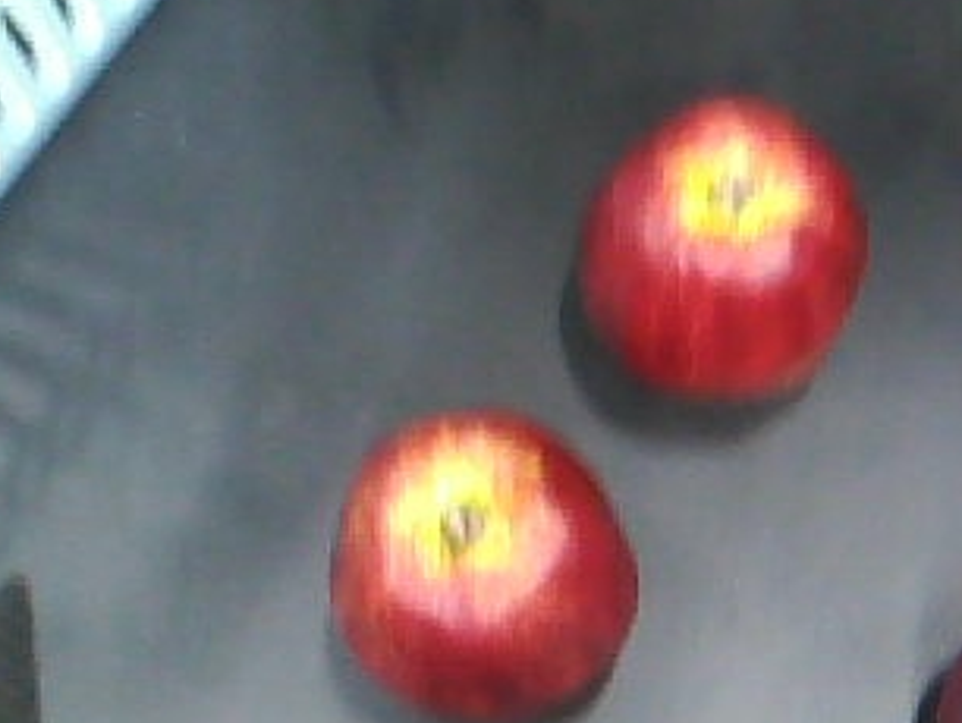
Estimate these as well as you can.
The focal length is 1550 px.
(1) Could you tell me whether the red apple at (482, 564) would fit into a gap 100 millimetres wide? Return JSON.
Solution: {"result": true}
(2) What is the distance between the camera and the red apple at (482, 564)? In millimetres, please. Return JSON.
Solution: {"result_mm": 339}
